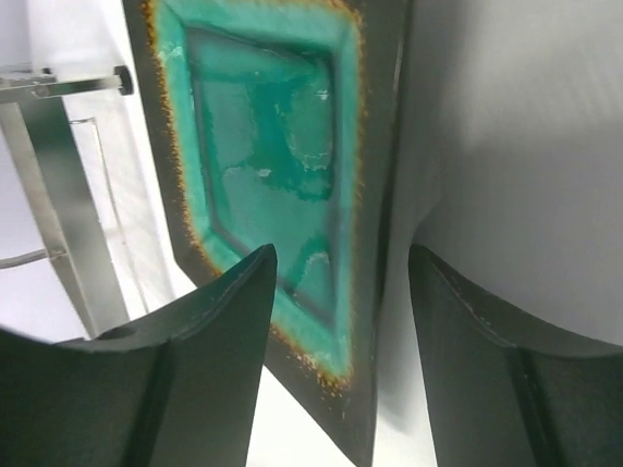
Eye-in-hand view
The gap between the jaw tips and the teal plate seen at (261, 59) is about 88 mm.
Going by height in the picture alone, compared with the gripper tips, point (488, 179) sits higher.
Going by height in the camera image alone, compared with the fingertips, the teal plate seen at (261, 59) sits higher.
